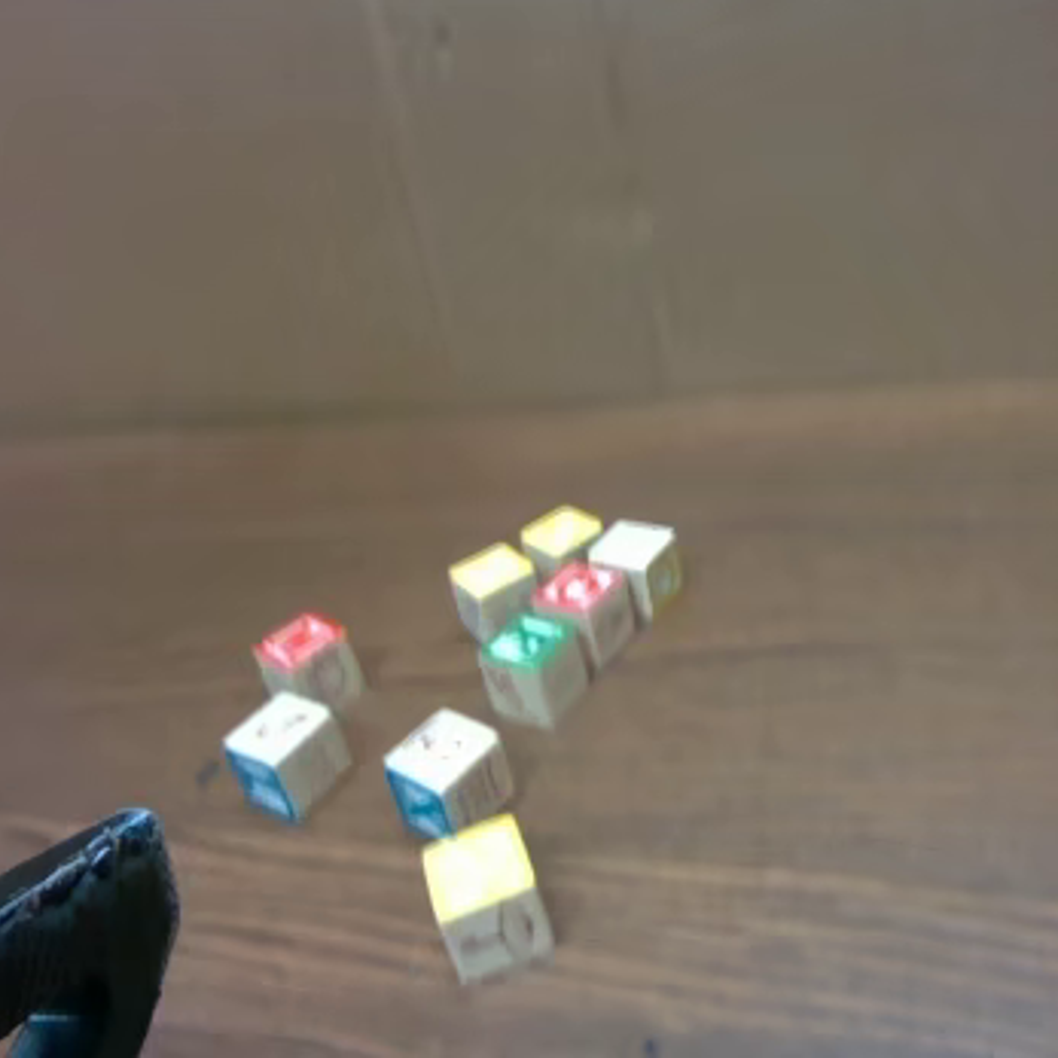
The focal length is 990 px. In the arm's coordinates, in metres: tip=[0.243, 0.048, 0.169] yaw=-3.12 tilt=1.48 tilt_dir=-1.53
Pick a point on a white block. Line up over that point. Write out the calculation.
White block: pixel (291, 757)
Going straight down, the gripper lands: below the image
Error right in the image ~ -0.156 m
Error up in the image ~ 0.197 m
Image right, in the arm's axes = (cos(yaw), sin(yaw)) = (cos(-3.12), sin(-3.12)) = (-1.000, -0.022)
Image up, in the arm's axes = (-sin(yaw), cos(yaw)) = (0.022, -1.000)
Move = error right * image right + error up * image up = -0.156 * (-1.000, -0.022) + 0.197 * (0.022, -1.000) = (0.160, -0.194) m
Goal = tip + move = (0.243, 0.048) + (0.160, -0.194) = (0.403, -0.146) m
Distance to move = sqrt(0.160**2 + (-0.194)**2) = 0.251 m
Lined up before moving (within 0.02 m)? 0.251 >= 0.02, so no
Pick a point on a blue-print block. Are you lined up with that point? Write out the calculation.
Blue-print block: pixel (425, 815)
Going straight down, the gripper lands: below the image
Error right in the image ~ -0.104 m
Error up in the image ~ 0.174 m
Image right, in the arm's axes = (cos(yaw), sin(yaw)) = (cos(-3.12), sin(-3.12)) = (-1.000, -0.022)
Image up, in the arm's axes = (-sin(yaw), cos(yaw)) = (0.022, -1.000)
Move = error right * image right + error up * image up = -0.104 * (-1.000, -0.022) + 0.174 * (0.022, -1.000) = (0.108, -0.172) m
Goal = tip + move = (0.243, 0.048) + (0.108, -0.172) = (0.351, -0.124) m
Distance to move = sqrt(0.108**2 + (-0.172)**2) = 0.203 m
Lined up (within 0.02 m)? 0.203 >= 0.02, so no
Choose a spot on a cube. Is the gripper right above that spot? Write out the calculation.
Cube: pixel (492, 922)
Going straight down, the gripper lands: below the image
Error right in the image ~ -0.070 m
Error up in the image ~ 0.122 m
Image right, in the arm's axes = (cos(yaw), sin(yaw)) = (cos(-3.12), sin(-3.12)) = (-1.000, -0.022)
Image up, in the arm's axes = (-sin(yaw), cos(yaw)) = (0.022, -1.000)
Move = error right * image right + error up * image up = -0.070 * (-1.000, -0.022) + 0.122 * (0.022, -1.000) = (0.073, -0.120) m
Goal = tip + move = (0.243, 0.048) + (0.073, -0.120) = (0.316, -0.072) m
Distance to move = sqrt(0.073**2 + (-0.120)**2) = 0.140 m
Lined up (within 0.02 m)? 0.140 >= 0.02, so no
